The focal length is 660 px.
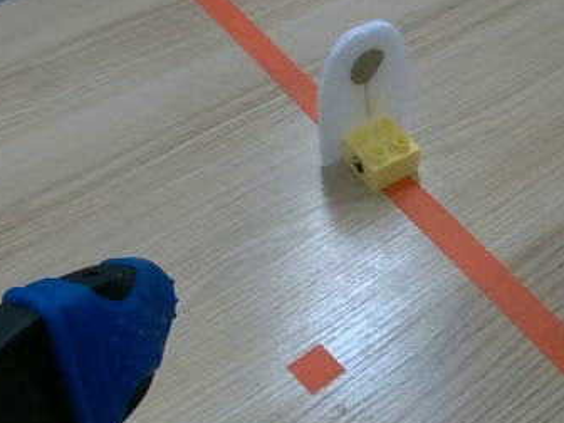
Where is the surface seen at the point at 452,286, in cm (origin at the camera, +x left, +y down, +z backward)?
(-8.7, 3.8, -33.0)

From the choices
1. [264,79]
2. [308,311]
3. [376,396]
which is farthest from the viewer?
[264,79]

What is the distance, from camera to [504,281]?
0.328 metres

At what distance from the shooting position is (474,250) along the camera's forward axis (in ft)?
1.121

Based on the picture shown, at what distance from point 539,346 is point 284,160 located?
0.603 ft

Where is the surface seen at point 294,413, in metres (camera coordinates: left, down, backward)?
(-0.006, 0.093, -0.299)

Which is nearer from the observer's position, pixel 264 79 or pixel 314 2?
pixel 264 79

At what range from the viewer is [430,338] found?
12.33 inches

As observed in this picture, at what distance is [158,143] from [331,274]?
14.6 centimetres

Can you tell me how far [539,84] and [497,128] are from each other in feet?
0.167

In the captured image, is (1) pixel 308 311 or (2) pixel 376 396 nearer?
(2) pixel 376 396

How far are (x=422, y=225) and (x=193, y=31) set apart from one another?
234 millimetres

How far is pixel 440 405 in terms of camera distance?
0.291 meters

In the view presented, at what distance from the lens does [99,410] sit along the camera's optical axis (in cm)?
9.7

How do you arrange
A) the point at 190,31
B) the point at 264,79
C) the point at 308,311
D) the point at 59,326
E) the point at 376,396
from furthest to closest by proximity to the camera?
the point at 190,31 → the point at 264,79 → the point at 308,311 → the point at 376,396 → the point at 59,326

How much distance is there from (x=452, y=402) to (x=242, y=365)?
101 millimetres

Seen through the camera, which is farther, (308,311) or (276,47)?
(276,47)

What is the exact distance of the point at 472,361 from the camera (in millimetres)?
302

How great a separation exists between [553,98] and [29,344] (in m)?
0.392

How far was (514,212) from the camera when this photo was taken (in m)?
0.355

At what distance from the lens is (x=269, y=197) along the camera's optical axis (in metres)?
0.384

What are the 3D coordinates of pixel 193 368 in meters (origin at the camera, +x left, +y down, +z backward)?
(0.042, 0.076, -0.321)

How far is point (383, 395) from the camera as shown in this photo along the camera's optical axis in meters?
0.298
